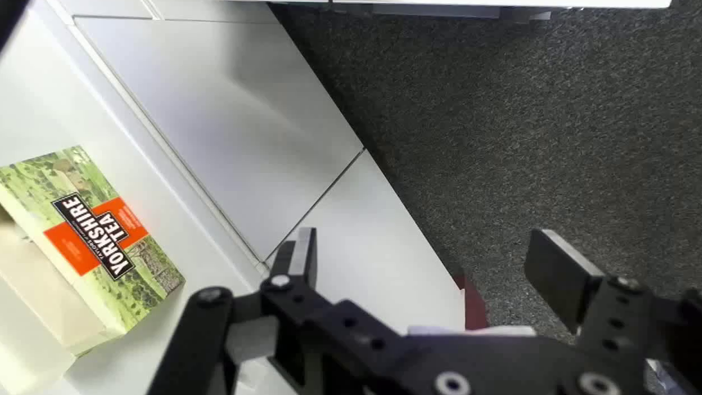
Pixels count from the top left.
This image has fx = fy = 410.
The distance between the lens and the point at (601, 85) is 3.7 feet.
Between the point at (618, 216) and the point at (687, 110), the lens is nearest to the point at (687, 110).
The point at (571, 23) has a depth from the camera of 3.6 feet.
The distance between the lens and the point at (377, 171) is 4.4 feet.
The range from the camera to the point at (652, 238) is 4.2 feet.
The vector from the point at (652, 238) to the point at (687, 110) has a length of 1.3 feet.
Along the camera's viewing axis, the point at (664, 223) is 4.1 feet out.
